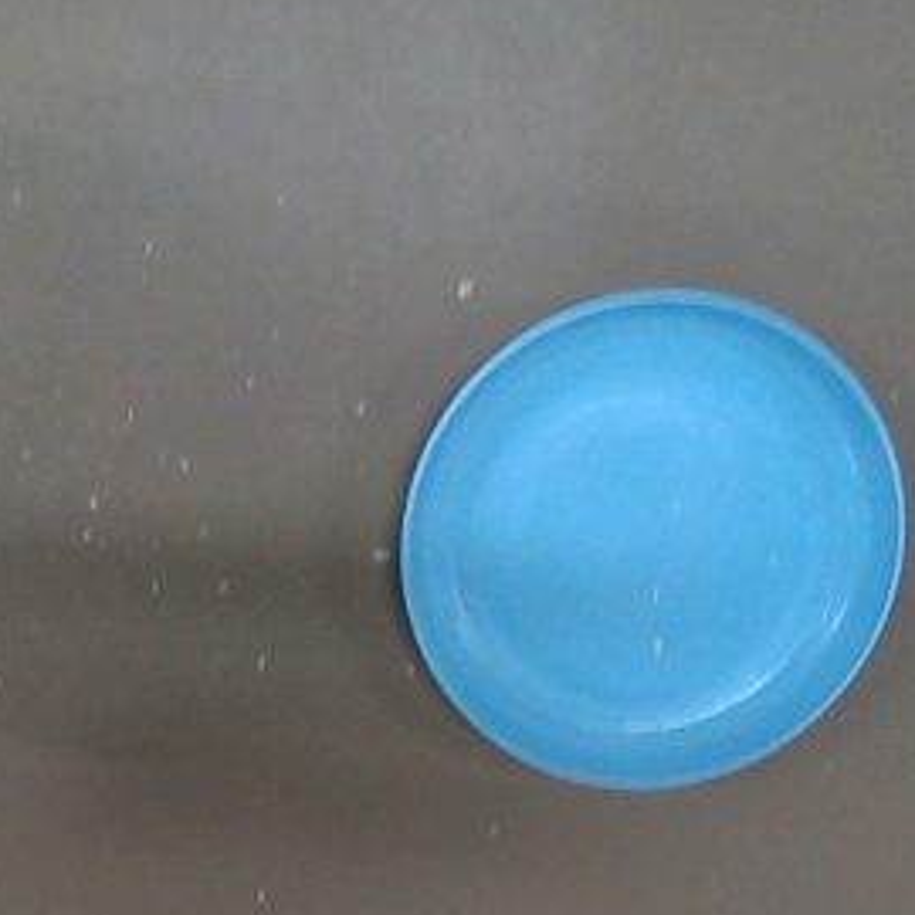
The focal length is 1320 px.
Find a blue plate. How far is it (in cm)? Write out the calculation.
Location: (655, 523)
Opposite edges: (404, 540), (903, 540)
Apparent size = 903 - 404 = 499 px
True size ≈ 19.7 cm
Distance from the camera = focal length · true size / apparent size = 1320 · 19.7 / 499 = 52.1 cm
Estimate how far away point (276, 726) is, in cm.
56.2
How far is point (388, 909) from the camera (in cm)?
58.3
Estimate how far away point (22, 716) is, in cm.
56.2
